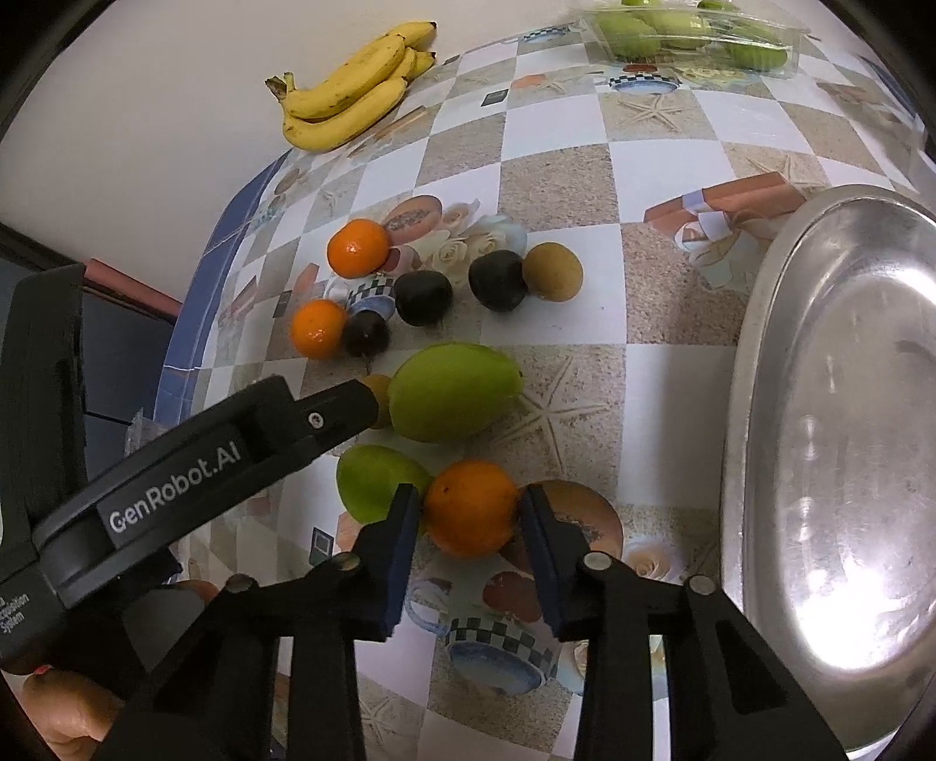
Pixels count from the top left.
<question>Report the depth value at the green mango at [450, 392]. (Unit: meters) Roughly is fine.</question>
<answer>approximately 0.13 m</answer>
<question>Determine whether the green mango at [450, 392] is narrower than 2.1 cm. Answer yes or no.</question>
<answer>no</answer>
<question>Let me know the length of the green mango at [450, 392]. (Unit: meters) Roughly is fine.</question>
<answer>approximately 0.05 m</answer>
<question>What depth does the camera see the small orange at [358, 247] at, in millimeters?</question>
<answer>approximately 189 mm</answer>
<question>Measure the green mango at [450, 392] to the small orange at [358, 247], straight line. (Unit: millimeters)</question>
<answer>approximately 120 mm</answer>
